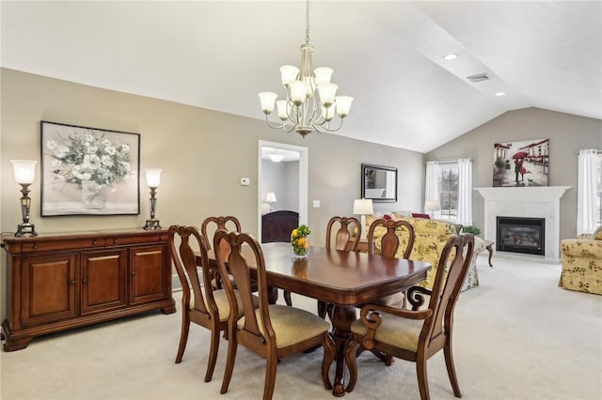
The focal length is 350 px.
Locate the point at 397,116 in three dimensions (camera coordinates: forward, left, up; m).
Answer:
(6.38, -1.75, 1.51)

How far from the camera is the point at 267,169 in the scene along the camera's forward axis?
10.4 m

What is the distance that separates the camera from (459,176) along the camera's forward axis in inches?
322

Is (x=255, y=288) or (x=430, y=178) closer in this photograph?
(x=255, y=288)

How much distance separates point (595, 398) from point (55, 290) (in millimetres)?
3968

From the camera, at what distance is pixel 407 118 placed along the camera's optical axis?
21.6 ft

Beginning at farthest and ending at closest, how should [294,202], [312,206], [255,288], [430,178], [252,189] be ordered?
[294,202] → [430,178] → [312,206] → [252,189] → [255,288]

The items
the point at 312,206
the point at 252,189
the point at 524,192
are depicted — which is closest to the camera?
the point at 252,189

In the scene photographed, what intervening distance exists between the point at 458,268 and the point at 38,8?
3.61 meters

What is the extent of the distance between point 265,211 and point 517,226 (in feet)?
19.9

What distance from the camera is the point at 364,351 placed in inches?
107

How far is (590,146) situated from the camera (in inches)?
259

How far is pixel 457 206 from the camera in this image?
27.2 ft

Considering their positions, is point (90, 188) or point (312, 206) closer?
point (90, 188)

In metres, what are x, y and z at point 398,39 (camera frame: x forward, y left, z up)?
(4.14, -1.15, 1.89)

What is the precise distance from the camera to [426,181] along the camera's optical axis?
8.74 m

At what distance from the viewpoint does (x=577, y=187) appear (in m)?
6.71

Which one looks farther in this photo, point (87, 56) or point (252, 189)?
point (252, 189)

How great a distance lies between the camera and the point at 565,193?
6863mm

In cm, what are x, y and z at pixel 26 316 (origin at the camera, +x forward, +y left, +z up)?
(282, 220, -94)

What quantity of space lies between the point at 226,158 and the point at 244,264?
123 inches

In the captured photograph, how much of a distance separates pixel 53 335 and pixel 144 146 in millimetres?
2068

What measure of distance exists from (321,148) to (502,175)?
4233mm
